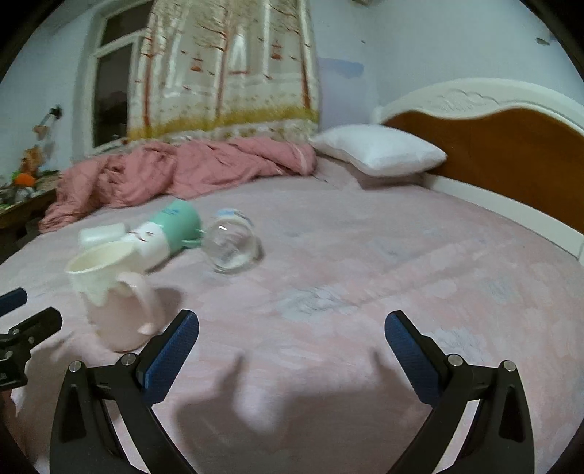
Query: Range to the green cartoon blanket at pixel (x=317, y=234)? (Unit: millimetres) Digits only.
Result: not in frame
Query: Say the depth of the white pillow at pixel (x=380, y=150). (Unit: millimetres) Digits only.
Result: 697
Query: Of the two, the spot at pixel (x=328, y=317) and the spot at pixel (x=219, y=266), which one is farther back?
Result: spot at pixel (x=219, y=266)
